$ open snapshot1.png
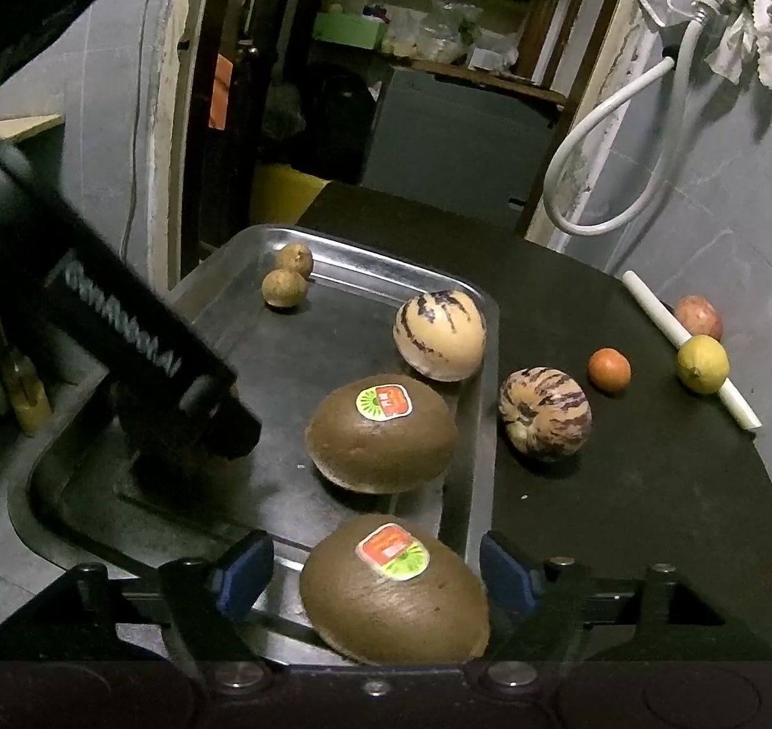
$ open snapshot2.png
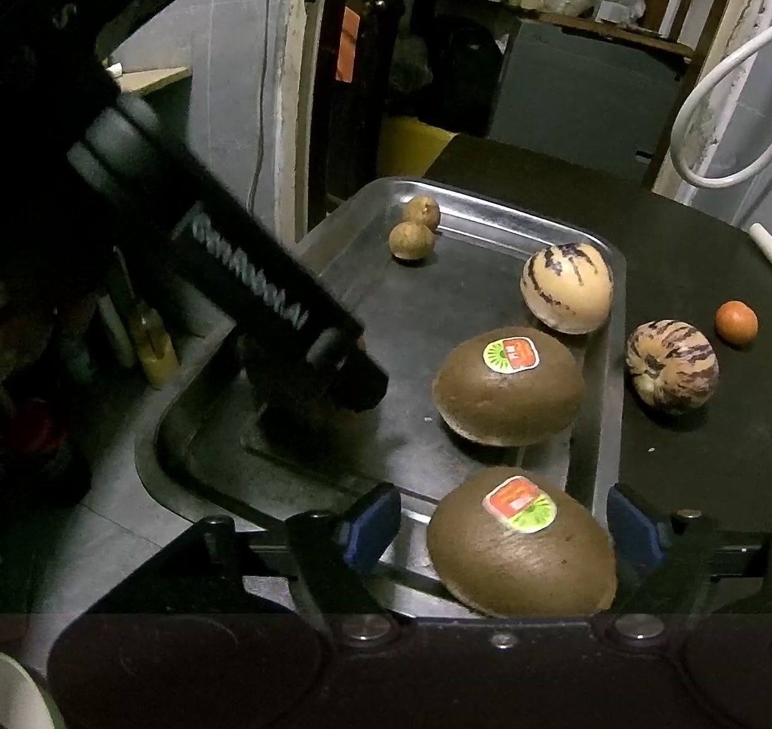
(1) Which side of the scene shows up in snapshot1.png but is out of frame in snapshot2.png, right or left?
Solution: right
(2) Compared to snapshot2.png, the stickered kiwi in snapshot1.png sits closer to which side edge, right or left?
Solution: left
